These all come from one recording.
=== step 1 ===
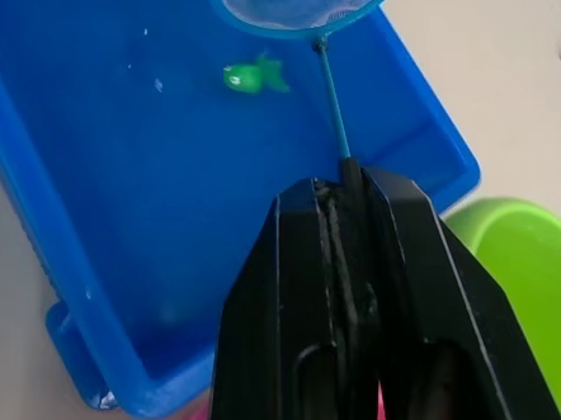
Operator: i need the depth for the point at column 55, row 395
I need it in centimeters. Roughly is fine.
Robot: Approximately 20 centimetres.
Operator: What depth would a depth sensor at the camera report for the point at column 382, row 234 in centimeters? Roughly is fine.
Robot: Approximately 7 centimetres.
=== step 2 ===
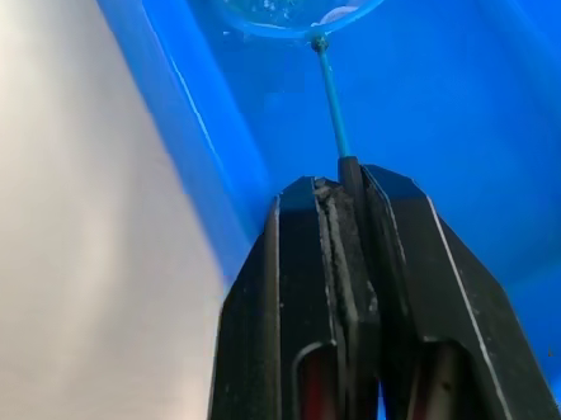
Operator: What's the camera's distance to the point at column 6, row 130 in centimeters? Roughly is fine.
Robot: Approximately 18 centimetres.
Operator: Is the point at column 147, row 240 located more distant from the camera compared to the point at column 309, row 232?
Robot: Yes.
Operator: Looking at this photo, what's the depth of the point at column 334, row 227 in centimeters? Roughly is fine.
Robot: Approximately 7 centimetres.
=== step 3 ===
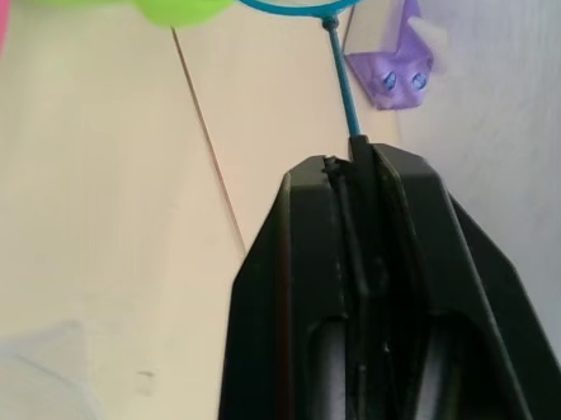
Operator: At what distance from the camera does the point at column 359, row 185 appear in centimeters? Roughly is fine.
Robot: Approximately 8 centimetres.
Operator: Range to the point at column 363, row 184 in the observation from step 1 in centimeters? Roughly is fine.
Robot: Approximately 9 centimetres.
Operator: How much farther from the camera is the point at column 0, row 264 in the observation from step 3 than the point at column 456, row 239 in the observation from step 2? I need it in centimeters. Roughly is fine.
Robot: 16 centimetres.
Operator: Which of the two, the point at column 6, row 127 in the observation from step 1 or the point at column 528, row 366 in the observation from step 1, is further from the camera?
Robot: The point at column 6, row 127 in the observation from step 1.
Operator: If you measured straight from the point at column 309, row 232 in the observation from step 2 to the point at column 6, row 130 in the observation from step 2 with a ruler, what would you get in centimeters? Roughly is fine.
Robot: Approximately 16 centimetres.
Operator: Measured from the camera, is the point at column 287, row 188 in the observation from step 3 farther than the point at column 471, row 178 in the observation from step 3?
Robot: No.
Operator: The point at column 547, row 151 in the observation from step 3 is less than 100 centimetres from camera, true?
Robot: Yes.
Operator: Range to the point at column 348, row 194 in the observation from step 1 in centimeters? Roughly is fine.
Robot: Approximately 8 centimetres.
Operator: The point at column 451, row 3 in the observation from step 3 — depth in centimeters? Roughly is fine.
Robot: Approximately 60 centimetres.
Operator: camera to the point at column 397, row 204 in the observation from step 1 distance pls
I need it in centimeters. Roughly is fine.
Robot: Approximately 7 centimetres.
